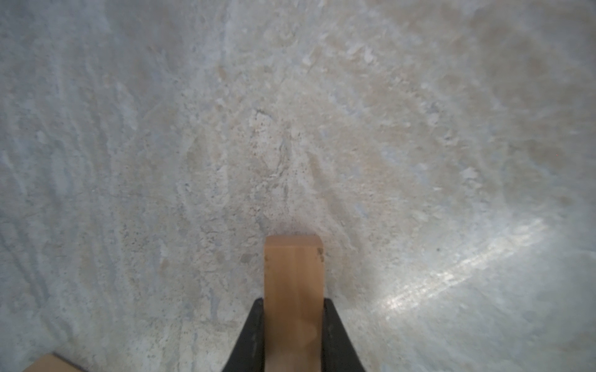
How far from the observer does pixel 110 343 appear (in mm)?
126

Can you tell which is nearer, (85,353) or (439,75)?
(439,75)

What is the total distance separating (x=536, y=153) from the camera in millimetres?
79

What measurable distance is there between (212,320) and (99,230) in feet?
0.254

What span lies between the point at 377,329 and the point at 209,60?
13.8 centimetres

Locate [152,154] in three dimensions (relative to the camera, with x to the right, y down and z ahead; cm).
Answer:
(-7.0, -1.6, 10.3)

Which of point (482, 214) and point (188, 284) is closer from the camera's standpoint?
point (482, 214)

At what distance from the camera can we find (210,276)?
0.108 meters

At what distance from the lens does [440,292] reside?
0.091 metres

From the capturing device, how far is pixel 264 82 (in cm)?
9.0

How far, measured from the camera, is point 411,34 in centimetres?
7.9

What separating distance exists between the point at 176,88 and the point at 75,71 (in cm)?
5.4

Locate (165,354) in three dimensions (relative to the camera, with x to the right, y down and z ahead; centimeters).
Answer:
(-7.4, 9.0, 12.1)

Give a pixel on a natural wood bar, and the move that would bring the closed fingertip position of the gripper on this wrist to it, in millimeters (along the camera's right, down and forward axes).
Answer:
(292, 273), offset (-1, -19, -13)

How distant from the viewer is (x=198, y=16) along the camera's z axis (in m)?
0.089

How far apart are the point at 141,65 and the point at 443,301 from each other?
6.69 inches

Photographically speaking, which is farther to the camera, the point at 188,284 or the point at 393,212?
the point at 188,284

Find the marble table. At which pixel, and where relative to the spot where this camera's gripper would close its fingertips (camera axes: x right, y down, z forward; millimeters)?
[419, 129], offset (50, -73, -12)

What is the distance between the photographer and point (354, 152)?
0.088 meters
